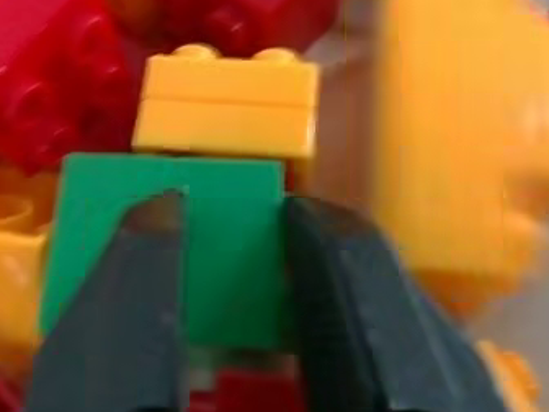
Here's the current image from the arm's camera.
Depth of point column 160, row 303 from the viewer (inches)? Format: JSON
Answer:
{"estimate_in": 2.6}
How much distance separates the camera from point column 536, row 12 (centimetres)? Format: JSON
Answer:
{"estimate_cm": 11.3}
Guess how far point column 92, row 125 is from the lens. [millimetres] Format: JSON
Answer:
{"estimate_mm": 128}
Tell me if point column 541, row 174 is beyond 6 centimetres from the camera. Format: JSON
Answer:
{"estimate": true}
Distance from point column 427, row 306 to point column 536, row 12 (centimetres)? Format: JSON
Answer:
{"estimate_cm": 6.7}
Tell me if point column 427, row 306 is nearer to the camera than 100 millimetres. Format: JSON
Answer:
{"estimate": true}
